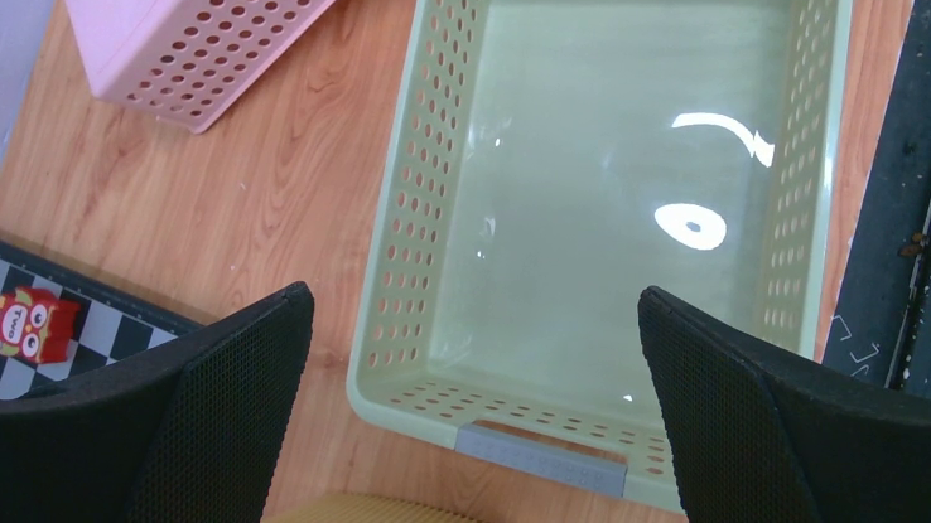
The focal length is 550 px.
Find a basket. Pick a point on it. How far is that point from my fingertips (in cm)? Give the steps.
Where the fingertips would meet: at (473, 294), depth ≈ 14.9 cm
Basket: at (613, 145), depth ≈ 33.9 cm
Forward = object depth − fingertip depth = 33.9 − 14.9 = 19.0 cm
Right of the fingertips ≈ 8.6 cm
Down from the fingertips ≈ -6.9 cm
Distance = √(forward² + right² + down²) = √(19.0² + 8.6² + (-6.9)²) = 22.0 cm
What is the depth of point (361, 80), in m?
0.41
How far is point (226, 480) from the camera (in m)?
0.10
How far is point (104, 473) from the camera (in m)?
0.07
